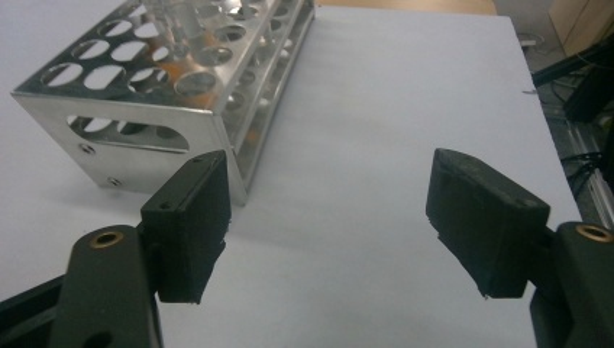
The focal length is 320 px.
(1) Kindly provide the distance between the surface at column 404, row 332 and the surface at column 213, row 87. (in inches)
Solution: Around 5.6 inches
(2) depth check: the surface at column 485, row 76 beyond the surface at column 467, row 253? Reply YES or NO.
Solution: YES
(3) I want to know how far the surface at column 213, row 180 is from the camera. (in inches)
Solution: Around 3.4 inches
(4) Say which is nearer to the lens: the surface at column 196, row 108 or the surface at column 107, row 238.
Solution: The surface at column 107, row 238
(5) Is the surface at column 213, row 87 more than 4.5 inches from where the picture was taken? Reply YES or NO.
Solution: YES
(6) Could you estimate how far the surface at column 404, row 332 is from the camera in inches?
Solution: Around 5.6 inches
